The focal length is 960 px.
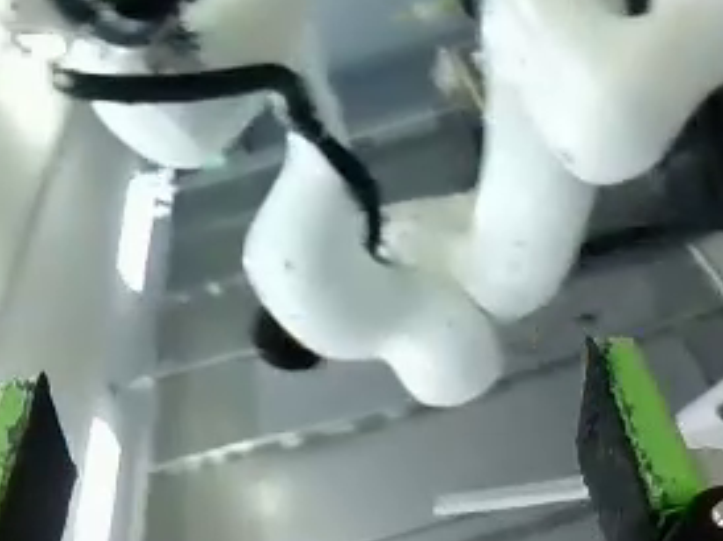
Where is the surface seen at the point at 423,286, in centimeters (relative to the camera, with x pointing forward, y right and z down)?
(84.8, 5.5, 1.4)

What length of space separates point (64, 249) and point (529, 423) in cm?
190.2

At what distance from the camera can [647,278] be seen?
13.019 ft

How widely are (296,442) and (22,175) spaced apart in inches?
59.17

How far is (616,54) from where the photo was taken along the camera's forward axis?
0.751 metres

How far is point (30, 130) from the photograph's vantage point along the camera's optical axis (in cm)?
338.7

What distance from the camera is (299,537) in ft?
11.453

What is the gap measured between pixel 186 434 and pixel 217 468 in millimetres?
250

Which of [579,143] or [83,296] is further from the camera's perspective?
[83,296]

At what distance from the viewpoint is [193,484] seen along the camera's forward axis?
3722 mm

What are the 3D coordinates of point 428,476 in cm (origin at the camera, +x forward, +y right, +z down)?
(362.3, 26.1, 78.8)

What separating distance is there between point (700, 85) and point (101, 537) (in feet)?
9.330

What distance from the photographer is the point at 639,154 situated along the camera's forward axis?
0.774m

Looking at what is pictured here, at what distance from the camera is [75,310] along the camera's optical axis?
342.7cm

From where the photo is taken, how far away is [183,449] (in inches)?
151.75

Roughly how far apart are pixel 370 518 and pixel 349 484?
0.188 m

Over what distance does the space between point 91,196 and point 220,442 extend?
113.9 centimetres

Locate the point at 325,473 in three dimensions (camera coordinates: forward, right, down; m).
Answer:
(3.694, -0.131, 0.793)

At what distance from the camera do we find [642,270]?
4.006 metres
